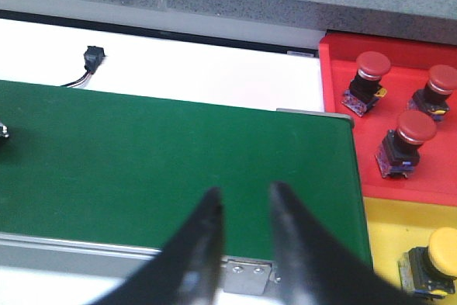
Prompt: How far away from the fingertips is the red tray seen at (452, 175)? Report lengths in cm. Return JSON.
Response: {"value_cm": 38.8}

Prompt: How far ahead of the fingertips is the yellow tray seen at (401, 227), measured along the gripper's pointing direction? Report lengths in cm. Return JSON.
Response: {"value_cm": 22.0}

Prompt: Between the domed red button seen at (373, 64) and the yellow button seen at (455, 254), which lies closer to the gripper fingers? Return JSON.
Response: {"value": "yellow button"}

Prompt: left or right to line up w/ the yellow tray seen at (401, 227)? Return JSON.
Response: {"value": "right"}

